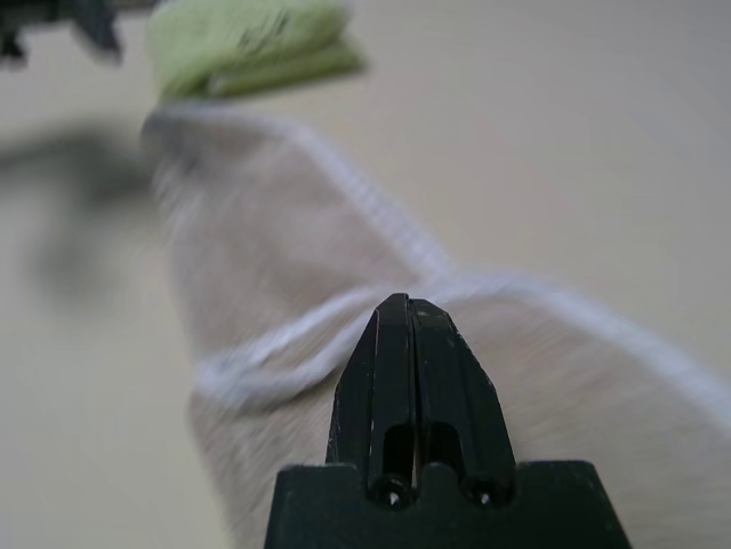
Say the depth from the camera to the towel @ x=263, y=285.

19.4 centimetres

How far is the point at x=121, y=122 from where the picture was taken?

33.3 centimetres

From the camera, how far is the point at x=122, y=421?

16.9 centimetres

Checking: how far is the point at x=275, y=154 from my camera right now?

28.2 centimetres

